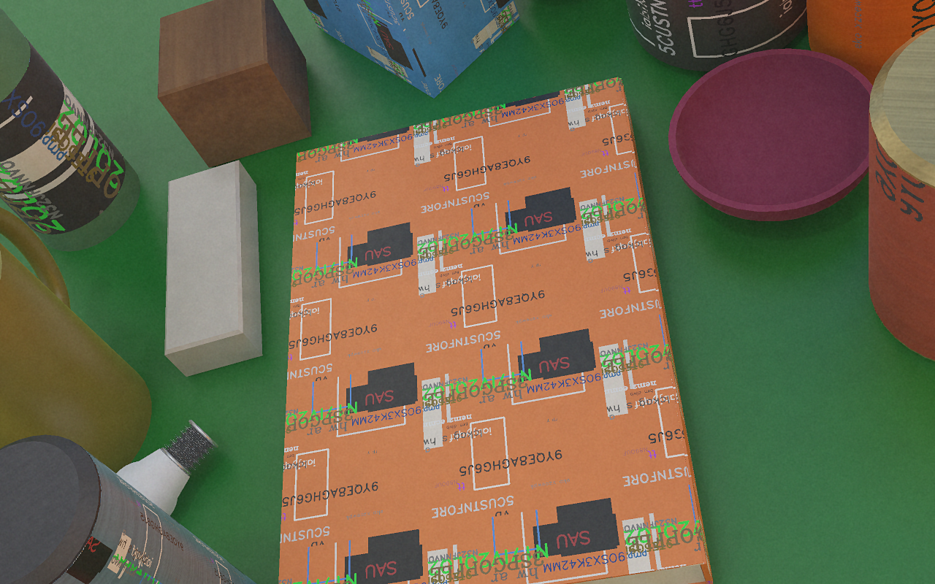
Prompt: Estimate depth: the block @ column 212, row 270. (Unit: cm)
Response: 51.7

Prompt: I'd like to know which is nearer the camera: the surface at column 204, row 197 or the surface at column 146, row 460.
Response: surface at column 146, row 460

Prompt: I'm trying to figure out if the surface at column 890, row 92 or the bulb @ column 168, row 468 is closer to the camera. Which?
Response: surface at column 890, row 92

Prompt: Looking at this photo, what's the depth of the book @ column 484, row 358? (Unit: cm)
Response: 45.0

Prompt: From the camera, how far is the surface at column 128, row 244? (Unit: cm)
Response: 57.3

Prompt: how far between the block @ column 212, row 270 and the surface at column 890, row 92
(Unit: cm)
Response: 29.6

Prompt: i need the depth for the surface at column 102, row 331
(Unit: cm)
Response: 54.6

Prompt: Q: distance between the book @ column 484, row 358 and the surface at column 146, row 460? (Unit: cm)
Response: 14.4

